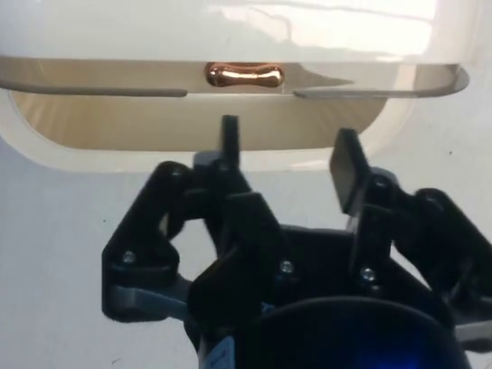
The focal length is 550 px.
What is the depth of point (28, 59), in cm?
29.9
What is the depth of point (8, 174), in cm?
60.5
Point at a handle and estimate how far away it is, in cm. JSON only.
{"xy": [245, 74], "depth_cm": 31.8}
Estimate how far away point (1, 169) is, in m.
0.601
